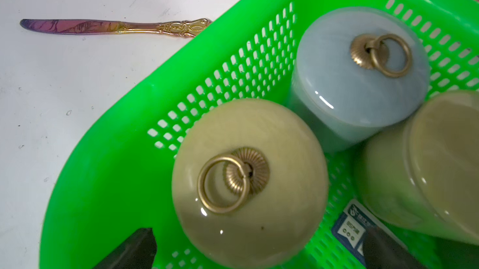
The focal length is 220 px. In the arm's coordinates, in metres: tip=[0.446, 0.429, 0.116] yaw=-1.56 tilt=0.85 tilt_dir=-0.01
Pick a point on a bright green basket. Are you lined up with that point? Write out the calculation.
Bright green basket: pixel (106, 164)
Where the gripper would land if it went straight down: (257, 238)
Gap right in the image ≈ -0.079 m
Gap up in the image ≈ 0.030 m
Image right, in the arm's axes = (cos(yaw), sin(yaw)) = (cos(-1.56), sin(-1.56)) = (0.011, -1.000)
Image up, in the arm's axes = (-sin(yaw), cos(yaw)) = (1.000, 0.011)
Move = gap right × image right + gap up × image up = -0.079 × (0.011, -1.000) + 0.030 × (1.000, 0.011) = (0.029, 0.079) m
Target = tip + move = (0.446, 0.429) + (0.029, 0.079) = (0.475, 0.508) m
Distance to move = √(0.029² + 0.079²) = 0.084 m
Lined up (within 0.02 m)? 0.084 ≥ 0.02, so no
